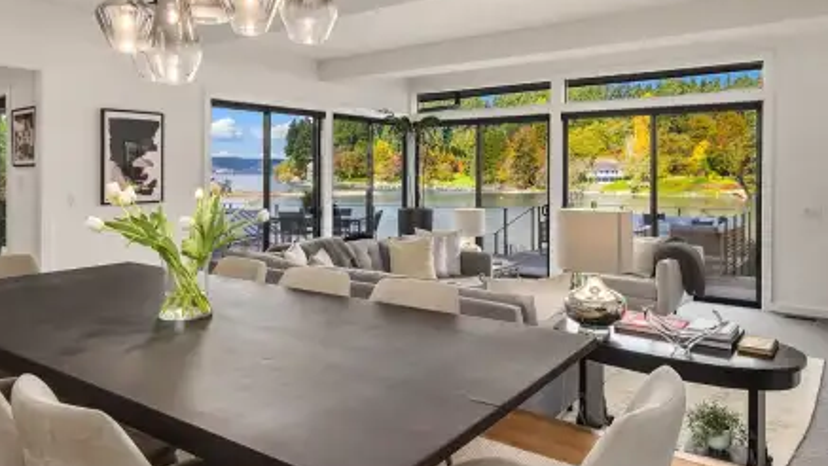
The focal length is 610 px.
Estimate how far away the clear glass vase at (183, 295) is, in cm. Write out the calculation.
Endpoints: (158, 313), (212, 312)
Actual span ≈ 19.1 cm
Apparent span = √((212 - 158)² + (313 - 312)²) = 54 px
Depth = focal length · actual span / apparent span = 610 · 19.1 / 54 = 215.8 cm
